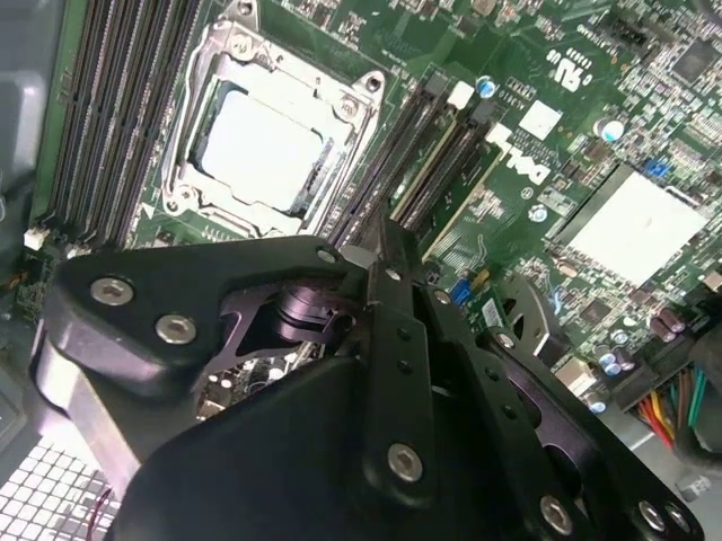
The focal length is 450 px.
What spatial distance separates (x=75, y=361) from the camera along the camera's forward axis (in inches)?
2.70

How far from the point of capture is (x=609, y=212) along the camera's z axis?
0.627ft

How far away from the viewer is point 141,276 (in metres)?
0.079

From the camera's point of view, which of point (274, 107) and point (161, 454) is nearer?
point (161, 454)

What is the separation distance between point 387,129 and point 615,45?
0.091 meters

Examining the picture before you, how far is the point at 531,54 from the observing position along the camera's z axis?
171 mm

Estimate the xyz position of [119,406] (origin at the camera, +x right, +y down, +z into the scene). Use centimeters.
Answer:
(-3.6, 2.1, 6.6)

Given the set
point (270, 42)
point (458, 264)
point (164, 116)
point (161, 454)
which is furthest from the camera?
point (458, 264)

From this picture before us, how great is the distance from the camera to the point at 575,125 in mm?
183

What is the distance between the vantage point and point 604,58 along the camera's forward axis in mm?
170

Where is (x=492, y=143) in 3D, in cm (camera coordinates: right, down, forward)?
(5.1, -4.7, 16.9)

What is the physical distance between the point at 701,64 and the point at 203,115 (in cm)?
19.7

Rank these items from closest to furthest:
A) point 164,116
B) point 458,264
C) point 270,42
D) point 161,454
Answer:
point 161,454 < point 270,42 < point 164,116 < point 458,264

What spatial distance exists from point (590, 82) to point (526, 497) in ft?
0.544

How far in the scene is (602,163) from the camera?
0.191 m

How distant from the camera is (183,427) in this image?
2.69 inches

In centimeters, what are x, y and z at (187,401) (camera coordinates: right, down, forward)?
(-2.8, 2.2, 7.3)

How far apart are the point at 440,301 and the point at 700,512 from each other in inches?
6.93

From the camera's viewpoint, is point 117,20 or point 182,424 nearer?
point 182,424

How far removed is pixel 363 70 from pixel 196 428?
0.508 feet

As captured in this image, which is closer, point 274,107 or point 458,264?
point 274,107

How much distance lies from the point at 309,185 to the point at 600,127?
124 millimetres

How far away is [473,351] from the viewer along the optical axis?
10.5cm
